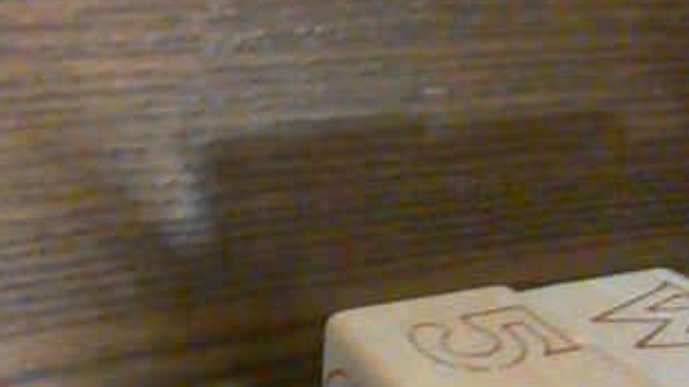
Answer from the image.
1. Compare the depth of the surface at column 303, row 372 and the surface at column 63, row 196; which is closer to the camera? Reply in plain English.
Out of the surface at column 303, row 372 and the surface at column 63, row 196, closest to the camera is the surface at column 63, row 196.
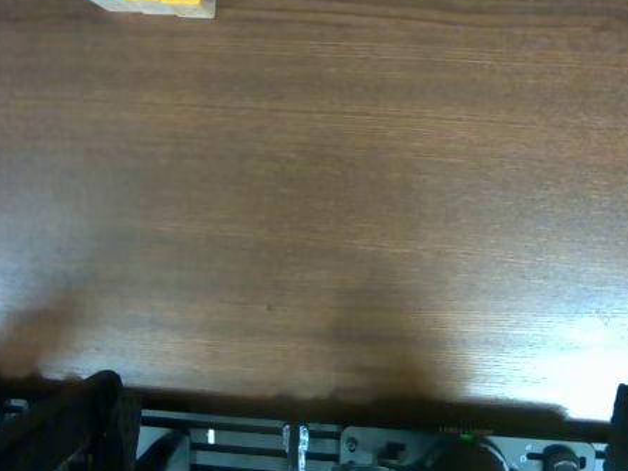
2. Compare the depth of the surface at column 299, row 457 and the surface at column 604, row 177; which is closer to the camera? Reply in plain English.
Out of the surface at column 299, row 457 and the surface at column 604, row 177, closest to the camera is the surface at column 604, row 177.
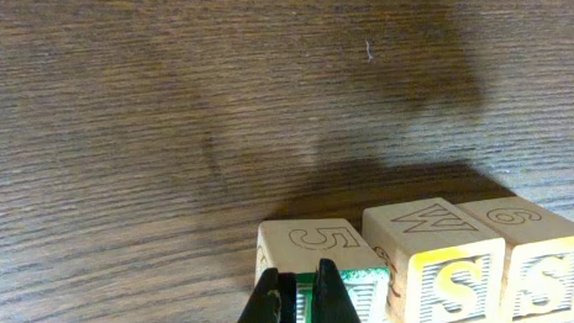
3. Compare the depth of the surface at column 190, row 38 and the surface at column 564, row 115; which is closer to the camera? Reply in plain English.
Out of the surface at column 190, row 38 and the surface at column 564, row 115, closest to the camera is the surface at column 190, row 38.
